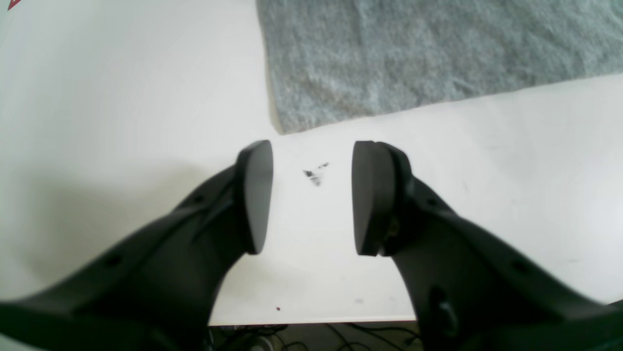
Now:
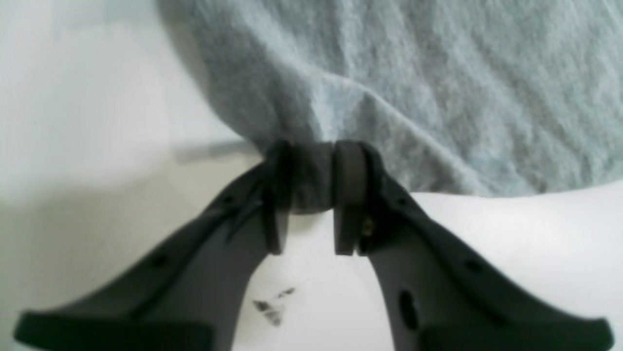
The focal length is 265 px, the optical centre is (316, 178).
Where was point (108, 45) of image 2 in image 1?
[226, 34]
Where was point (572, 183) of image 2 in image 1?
[567, 74]
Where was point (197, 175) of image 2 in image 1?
[271, 97]
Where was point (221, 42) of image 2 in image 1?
[282, 19]
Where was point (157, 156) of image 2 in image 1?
[250, 89]
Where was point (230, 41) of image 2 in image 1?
[288, 16]
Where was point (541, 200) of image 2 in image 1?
[534, 92]
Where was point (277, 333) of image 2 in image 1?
[317, 190]
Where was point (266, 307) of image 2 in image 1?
[311, 174]
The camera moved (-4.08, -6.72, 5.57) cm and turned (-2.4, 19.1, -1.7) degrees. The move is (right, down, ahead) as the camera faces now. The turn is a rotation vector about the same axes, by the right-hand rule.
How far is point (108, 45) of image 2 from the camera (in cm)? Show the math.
Match in image 1: (226, 34)
Lens distortion: small
Without the rotation = (226, 34) rotated by (2.4, -19.1, 1.7) degrees = (111, -16)
Disparity in y = -16 − 45 = -61 px
Pixels from centre = -16 − 178 = -194 px
Depth = (focal length × move down − pixels from centre × move ahead) ÷ disparity = (265 × (-6.72) − (-194) × 5.57) ÷ (-61) = (-1780.8 − (-1080.58)) ÷ (-61) = -700.22 ÷ (-61) = 11.5 cm
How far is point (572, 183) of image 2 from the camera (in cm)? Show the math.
Match in image 1: (567, 74)
Lens distortion: small
Without the rotation = (567, 74) rotated by (2.4, -19.1, 1.7) degrees = (440, 89)
Disparity in x = 440 − 572 = -132 px
Pixels from centre = 440 − 316 = 124 px
Depth = (focal length × move right − pixels from centre × move ahead) ÷ disparity = (265 × (-4.08) − 124 × 5.57) ÷ (-132) = (-1081.2 − 690.68) ÷ (-132) = -1771.88 ÷ (-132) = 13.4 cm
